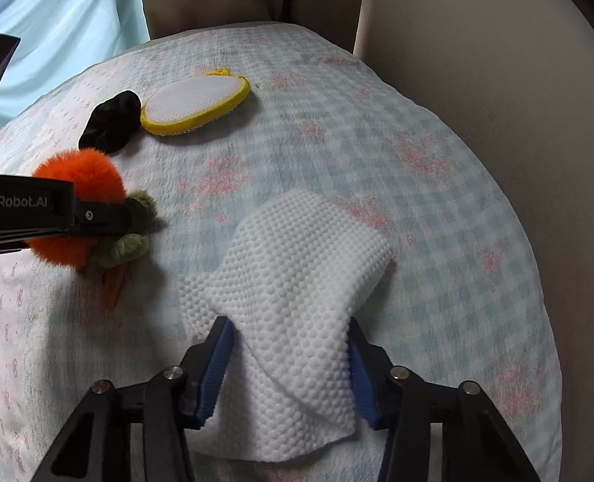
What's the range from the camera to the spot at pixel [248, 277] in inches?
4.5

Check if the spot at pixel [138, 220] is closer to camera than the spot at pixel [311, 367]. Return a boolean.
false

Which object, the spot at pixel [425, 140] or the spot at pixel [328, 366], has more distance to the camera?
spot at pixel [425, 140]

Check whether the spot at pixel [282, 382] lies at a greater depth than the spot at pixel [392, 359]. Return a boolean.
false

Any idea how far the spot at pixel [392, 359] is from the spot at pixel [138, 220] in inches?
6.7

